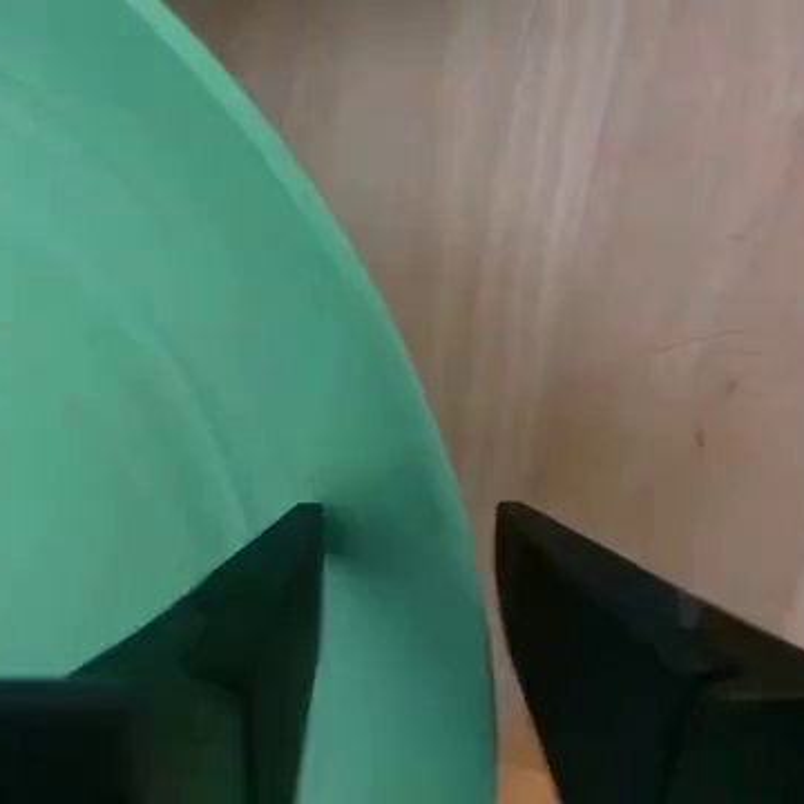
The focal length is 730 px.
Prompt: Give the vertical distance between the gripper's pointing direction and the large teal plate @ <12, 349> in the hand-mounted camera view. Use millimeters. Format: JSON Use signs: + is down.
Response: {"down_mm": -22}

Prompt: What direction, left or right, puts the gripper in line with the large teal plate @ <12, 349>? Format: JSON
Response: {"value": "left"}

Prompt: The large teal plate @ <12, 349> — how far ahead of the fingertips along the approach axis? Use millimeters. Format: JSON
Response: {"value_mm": 21}

